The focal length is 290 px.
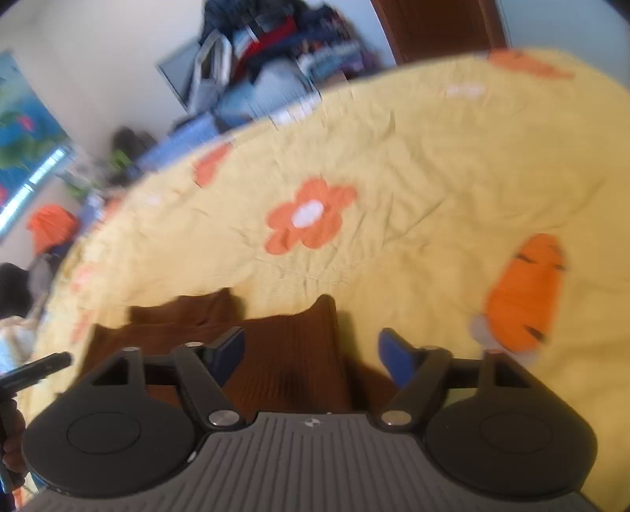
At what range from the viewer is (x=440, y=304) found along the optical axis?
6.48 inches

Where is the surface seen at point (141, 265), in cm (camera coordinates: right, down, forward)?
(-25.7, 0.2, 38.8)

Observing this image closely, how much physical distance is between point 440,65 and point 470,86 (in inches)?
4.82

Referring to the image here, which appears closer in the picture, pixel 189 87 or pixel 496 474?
pixel 496 474

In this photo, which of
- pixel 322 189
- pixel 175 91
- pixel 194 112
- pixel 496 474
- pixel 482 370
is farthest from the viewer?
pixel 175 91

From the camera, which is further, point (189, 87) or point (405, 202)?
point (189, 87)

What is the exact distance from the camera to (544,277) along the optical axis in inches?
5.36

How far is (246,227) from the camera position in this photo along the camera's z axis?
31.2cm

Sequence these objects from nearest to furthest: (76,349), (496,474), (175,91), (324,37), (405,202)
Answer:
1. (496,474)
2. (405,202)
3. (76,349)
4. (324,37)
5. (175,91)

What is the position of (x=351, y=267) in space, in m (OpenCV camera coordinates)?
(0.029, 0.002, 0.215)

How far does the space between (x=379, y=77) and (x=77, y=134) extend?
9.385ft

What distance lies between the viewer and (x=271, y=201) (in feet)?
1.062

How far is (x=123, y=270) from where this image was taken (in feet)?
1.368

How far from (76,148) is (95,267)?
2.350 metres

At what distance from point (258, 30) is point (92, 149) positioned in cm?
192.6

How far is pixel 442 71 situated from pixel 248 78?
1.587 m

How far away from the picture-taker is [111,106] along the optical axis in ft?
6.754

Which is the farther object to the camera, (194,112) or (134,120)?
(134,120)

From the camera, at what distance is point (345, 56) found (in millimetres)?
1509

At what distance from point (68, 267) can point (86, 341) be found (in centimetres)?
39.2

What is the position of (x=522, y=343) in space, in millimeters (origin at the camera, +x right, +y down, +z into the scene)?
(114, 43, 125)

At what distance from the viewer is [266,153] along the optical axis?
1.363 ft

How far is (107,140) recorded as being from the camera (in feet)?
7.237
